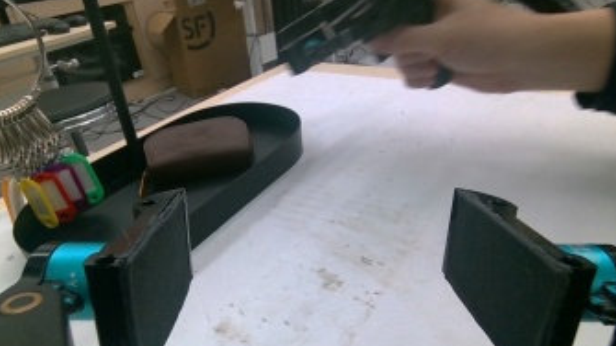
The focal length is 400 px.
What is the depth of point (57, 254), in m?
0.084
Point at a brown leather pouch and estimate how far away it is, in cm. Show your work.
Position in the image: (201, 149)
Edge pixels: (148, 161), (251, 140)
Apparent size = √((251 - 148)² + (161 - 140)²) = 105 px
Actual size ≈ 10.1 cm
Depth = focal length × actual size / apparent size = 400 × 10.1 / 105 = 38.5 cm
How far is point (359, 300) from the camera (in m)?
0.248
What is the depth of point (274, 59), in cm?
230.1
